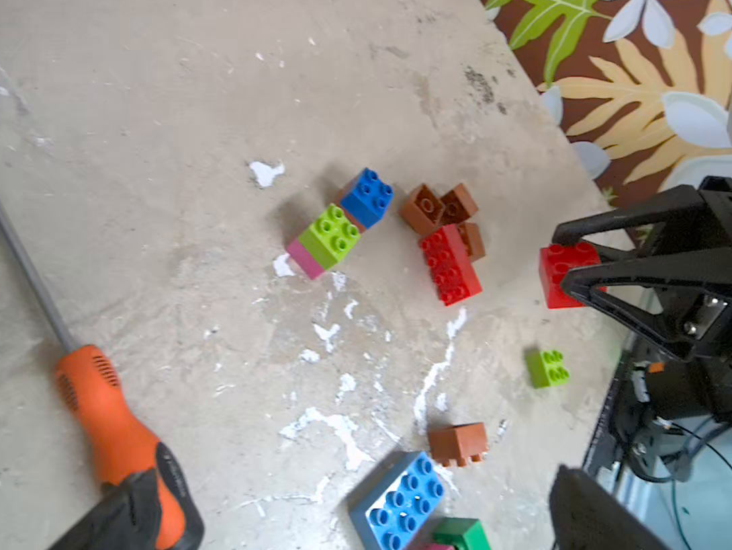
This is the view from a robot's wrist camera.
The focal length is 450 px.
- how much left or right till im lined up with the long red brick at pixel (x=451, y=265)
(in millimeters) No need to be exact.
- Right: 81 mm
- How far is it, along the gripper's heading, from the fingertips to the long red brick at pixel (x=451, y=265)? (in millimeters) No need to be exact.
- ~290 mm
